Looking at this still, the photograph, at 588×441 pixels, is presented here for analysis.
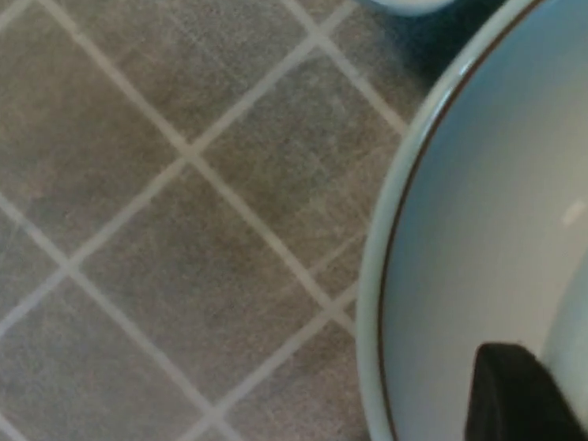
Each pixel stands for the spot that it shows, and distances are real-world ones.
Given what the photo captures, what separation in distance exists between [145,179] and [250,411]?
0.059m

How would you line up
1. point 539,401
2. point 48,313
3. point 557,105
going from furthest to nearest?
point 48,313 → point 557,105 → point 539,401

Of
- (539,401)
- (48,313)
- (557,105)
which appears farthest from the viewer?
(48,313)

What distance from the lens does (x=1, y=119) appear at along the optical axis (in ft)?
0.517

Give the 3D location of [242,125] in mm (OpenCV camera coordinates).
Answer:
(-11, -21, 157)

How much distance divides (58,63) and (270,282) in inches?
2.63

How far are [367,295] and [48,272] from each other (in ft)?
0.240

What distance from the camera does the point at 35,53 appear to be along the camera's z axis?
15.5cm

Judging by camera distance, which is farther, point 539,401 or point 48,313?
point 48,313

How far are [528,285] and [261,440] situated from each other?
70 mm

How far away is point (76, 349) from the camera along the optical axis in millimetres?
166

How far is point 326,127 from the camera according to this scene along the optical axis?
157 millimetres

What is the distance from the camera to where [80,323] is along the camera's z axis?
165 mm

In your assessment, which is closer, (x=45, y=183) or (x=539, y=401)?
(x=539, y=401)

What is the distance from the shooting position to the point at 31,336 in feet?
0.543

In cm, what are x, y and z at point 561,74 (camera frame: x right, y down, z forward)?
(5.3, -2.9, 14.2)

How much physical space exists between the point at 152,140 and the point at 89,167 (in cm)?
1.5

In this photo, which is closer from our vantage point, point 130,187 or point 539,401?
point 539,401

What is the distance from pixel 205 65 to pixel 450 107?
2.12 inches

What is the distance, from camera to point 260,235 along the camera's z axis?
0.161 metres

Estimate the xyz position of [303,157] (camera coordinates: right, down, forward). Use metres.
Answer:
(0.002, -0.014, 0.158)

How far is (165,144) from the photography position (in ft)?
0.518

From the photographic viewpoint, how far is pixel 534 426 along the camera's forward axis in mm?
88
